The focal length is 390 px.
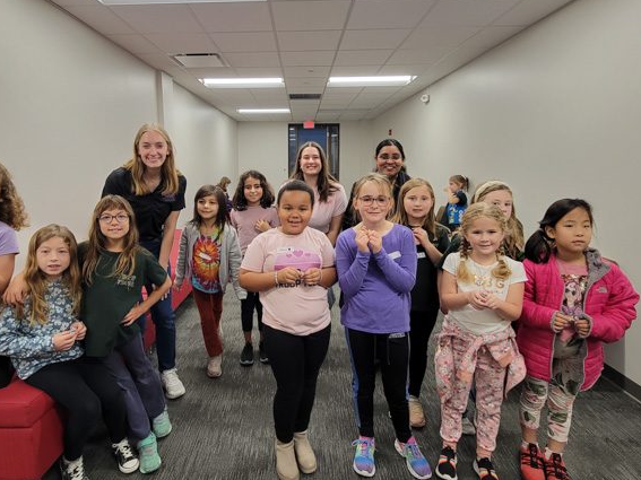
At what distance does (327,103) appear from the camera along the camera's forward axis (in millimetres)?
8327

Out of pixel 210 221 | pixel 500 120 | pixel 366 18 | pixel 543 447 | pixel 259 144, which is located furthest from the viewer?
pixel 259 144

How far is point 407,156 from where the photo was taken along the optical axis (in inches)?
329

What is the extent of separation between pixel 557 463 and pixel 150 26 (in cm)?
433

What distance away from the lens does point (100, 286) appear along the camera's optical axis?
1777mm

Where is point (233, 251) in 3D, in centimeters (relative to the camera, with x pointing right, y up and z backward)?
(-61, -8, -268)

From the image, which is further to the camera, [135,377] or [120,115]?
[120,115]

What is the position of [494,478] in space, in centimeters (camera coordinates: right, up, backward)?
(78, -109, -191)

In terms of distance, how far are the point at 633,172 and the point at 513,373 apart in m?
1.81

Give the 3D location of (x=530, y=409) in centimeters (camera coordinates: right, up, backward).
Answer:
(98, -80, -200)

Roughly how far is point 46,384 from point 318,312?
4.09 ft

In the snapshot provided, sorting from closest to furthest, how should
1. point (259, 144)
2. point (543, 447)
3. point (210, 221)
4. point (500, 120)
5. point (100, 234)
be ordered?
point (100, 234), point (543, 447), point (210, 221), point (500, 120), point (259, 144)

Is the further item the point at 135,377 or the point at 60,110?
the point at 60,110

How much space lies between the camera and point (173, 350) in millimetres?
2527

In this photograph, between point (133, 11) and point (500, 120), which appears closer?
point (133, 11)

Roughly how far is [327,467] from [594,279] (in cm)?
151

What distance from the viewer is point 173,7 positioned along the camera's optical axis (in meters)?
3.08

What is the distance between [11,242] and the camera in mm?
1668

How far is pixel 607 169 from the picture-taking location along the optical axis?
3.02 metres

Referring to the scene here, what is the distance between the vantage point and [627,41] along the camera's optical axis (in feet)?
9.38

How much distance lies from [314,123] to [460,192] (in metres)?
7.12

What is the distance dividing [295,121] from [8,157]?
9411 millimetres

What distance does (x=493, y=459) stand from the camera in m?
2.15
